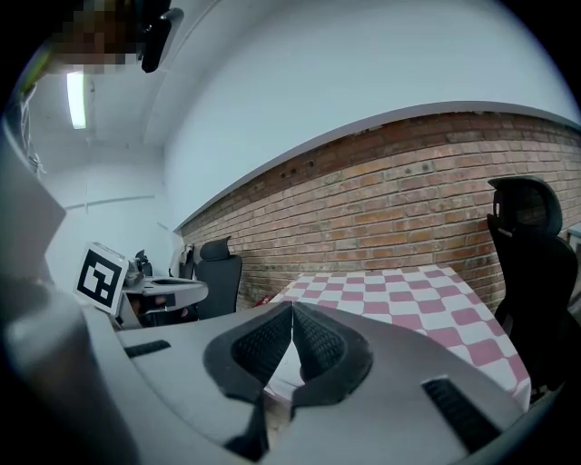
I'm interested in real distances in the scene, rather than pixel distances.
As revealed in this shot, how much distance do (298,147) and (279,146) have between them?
10.7 centimetres

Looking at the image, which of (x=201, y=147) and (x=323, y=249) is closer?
(x=323, y=249)

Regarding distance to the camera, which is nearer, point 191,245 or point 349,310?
point 349,310

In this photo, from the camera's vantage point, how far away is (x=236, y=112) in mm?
741

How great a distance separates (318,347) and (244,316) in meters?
0.05

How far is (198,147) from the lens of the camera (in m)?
1.06

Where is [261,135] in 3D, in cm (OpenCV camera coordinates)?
(-17.4, -55.1, 67.3)

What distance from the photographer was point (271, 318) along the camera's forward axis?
0.07m

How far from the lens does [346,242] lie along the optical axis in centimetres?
68.5

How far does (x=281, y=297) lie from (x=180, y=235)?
8.005 feet

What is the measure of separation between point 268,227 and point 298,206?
0.28 m

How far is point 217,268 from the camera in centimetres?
92.0

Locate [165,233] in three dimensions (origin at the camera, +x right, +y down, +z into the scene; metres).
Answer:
(-2.186, 0.012, 1.871)

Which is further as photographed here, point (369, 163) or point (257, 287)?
point (257, 287)

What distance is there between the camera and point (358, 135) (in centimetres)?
55.0

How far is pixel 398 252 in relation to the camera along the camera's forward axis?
21.97 inches

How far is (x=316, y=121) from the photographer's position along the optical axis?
1.684 ft

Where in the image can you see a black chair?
(526, 244)

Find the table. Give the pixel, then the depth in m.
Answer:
(409, 295), 0.371 m
